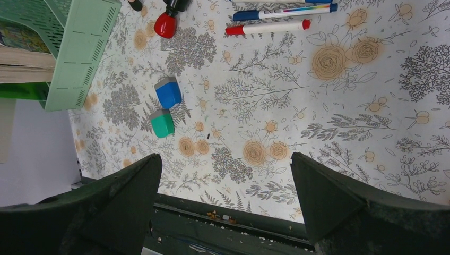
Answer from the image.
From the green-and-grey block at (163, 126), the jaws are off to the right as seen in the photo.
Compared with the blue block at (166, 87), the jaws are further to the right in the image.
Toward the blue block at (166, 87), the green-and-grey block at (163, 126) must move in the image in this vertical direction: up.
